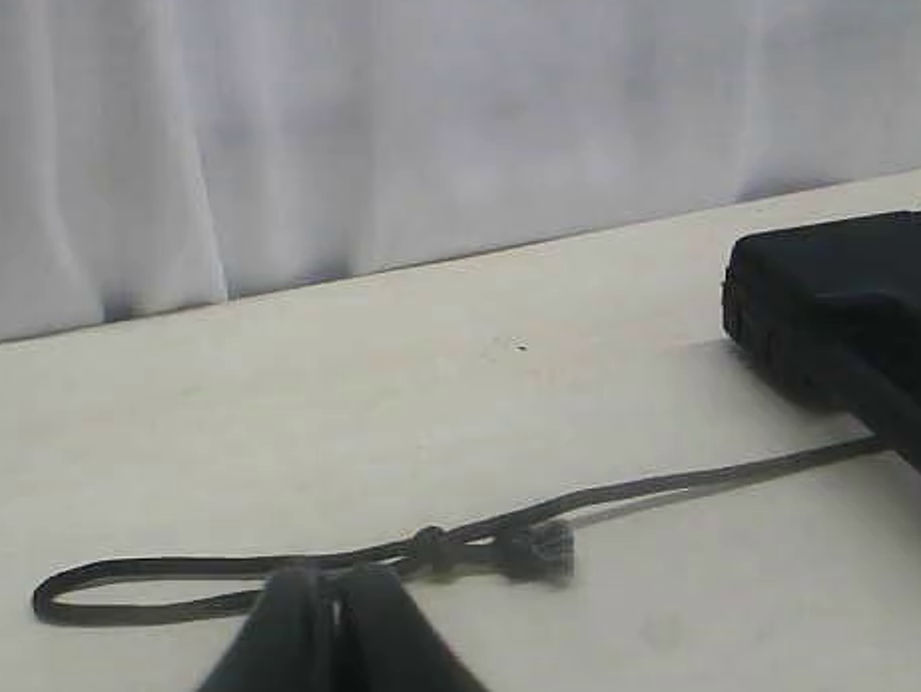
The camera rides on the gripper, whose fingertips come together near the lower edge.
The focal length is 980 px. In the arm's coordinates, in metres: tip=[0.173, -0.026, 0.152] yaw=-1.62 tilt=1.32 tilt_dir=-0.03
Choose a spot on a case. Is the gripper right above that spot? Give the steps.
Case: pixel (878, 316)
Going straight down, the gripper lands: below the image
Error right in the image ≈ 0.227 m
Error up in the image ≈ 0.304 m
Image right, in the arm's axes = (cos(yaw), sin(yaw)) = (cos(-1.62), sin(-1.62)) = (-0.049, -0.999)
Image up, in the arm's axes = (-sin(yaw), cos(yaw)) = (0.999, -0.049)
Move = error right · image right + error up · image up = 0.227 · (-0.049, -0.999) + 0.304 · (0.999, -0.049) = (0.293, -0.242) m
New position = tip + move = (0.173, -0.026) + (0.293, -0.242) = (0.466, -0.268) m
Distance to move = √(0.293² + (-0.242)²) = 0.380 m
Lined up (within 0.02 m)? 0.380 ≥ 0.02, so no
